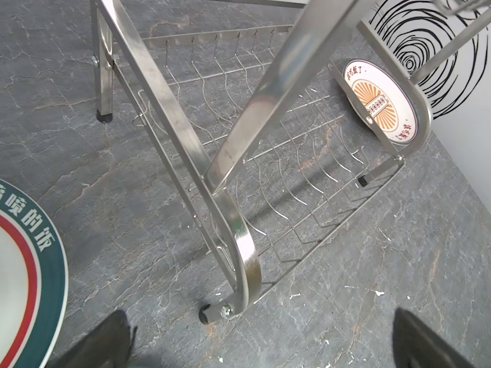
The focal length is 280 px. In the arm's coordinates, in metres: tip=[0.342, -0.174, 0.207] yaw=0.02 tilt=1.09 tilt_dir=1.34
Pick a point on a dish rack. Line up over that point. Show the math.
Dish rack: at (245, 117)
Where the gripper would land: (161, 343)
Gap right in the image ≈ -0.013 m (measured parallel to the ground, though from here the point appears right of the landing spot)
Gap up in the image ≈ 0.071 m
Image right, in the arm's axes = (cos(yaw), sin(yaw)) = (cos(0.02), sin(0.02)) = (1.000, 0.020)
Image up, in the arm's axes = (-sin(yaw), cos(yaw)) = (-0.020, 1.000)
Move = gap right · image right + gap up · image up = -0.013 · (1.000, 0.020) + 0.071 · (-0.020, 1.000) = (-0.014, 0.071) m
Goal = tip + move = (0.342, -0.174) + (-0.014, 0.071) = (0.328, -0.103) m
Length of the move = √((-0.014)² + 0.071²) = 0.072 m
Lined up to begin with (within 0.02 m)? 0.072 ≥ 0.02, so no
